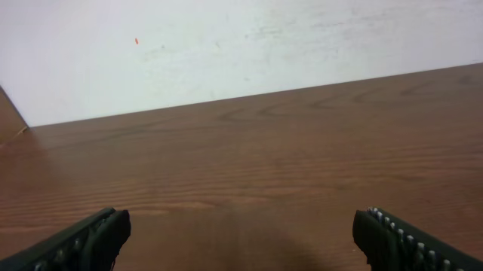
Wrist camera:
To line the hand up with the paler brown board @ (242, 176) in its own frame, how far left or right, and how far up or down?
0.1 centimeters to the left and 14.4 centimeters down
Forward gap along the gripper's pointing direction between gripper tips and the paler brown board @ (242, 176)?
23.2 centimeters
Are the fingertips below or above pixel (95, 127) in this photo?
below
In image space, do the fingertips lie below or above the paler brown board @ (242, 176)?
below
